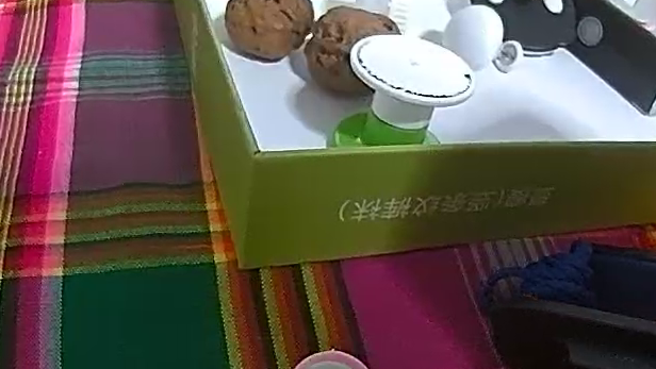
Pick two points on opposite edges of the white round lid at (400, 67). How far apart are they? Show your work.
Actual span ≈ 3.3 cm
Endpoints: (350, 54), (473, 87)
Span in the image = √((473 - 350)² + (87 - 54)²) = 127 px
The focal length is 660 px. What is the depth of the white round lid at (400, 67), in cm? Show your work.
Depth = focal length × actual span / span in the image = 660 × 3.3 / 127 = 17.1 cm
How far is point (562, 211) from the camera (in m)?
0.172
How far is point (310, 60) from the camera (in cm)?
19.8
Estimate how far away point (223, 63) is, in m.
0.147
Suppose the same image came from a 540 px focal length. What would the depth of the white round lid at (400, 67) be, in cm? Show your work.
Depth = focal length × actual span / span in the image = 540 × 3.3 / 127 = 14.0 cm
